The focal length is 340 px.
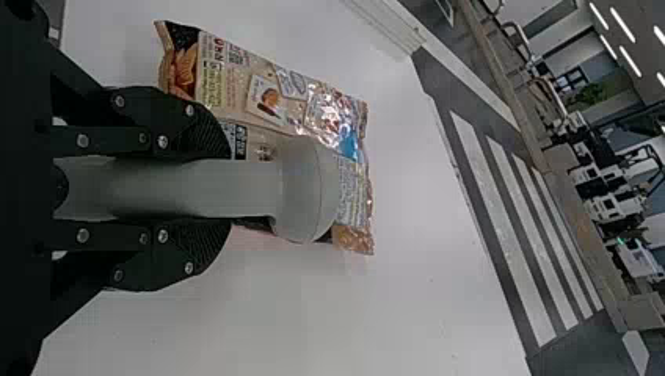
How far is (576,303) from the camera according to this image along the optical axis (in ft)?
12.971

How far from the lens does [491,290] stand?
54.7 cm

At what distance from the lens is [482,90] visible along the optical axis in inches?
203.01

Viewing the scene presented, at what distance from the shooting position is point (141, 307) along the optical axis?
0.199 meters

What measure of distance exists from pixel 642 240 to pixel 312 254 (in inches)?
386.57

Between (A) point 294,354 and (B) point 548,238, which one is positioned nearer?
(A) point 294,354

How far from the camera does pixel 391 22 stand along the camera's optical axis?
0.682m

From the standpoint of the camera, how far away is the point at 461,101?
3.994m

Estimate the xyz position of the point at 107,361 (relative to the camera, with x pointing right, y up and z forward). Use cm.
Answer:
(-12.2, -9.3, 17.9)

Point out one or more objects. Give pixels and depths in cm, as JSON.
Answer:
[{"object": "snack bag", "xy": [243, 79], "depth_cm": 26.2}]

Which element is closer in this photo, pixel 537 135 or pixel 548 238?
pixel 548 238

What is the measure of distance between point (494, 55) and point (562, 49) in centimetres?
873.9

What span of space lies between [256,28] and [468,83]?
4774 mm

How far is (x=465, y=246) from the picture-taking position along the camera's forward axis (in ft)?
1.794

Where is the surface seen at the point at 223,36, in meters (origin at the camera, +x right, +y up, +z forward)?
(-0.119, 0.156, 0.352)

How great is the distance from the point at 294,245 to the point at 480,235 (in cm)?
268.6

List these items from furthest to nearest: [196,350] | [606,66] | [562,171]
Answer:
[606,66] > [562,171] > [196,350]

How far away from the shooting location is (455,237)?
1.754 ft
